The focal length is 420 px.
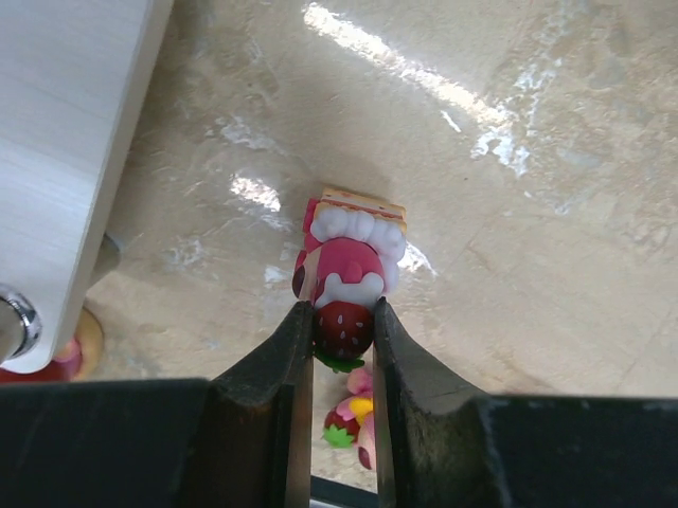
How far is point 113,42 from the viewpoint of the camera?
0.11m

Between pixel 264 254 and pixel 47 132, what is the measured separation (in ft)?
0.34

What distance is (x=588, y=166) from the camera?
0.657ft

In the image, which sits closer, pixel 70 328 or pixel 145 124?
pixel 70 328

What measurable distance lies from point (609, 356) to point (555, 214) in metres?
0.10

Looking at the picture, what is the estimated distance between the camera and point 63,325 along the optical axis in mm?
145

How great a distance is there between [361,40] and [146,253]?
0.14m

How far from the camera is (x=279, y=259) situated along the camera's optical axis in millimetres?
209

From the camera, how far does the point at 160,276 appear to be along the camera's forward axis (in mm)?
208

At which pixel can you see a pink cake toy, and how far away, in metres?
(354, 249), 0.149 metres

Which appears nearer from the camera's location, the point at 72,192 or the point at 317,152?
the point at 72,192

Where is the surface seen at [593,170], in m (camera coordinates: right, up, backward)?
(0.120, 0.044, -0.201)

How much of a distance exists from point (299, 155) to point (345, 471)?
20.3 cm

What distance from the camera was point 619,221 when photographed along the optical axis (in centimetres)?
21.3

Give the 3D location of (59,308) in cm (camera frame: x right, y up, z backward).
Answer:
(-9.8, -1.6, -14.1)

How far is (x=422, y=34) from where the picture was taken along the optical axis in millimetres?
173

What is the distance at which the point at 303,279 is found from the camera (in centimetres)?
15.3

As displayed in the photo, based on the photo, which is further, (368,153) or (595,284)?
(595,284)
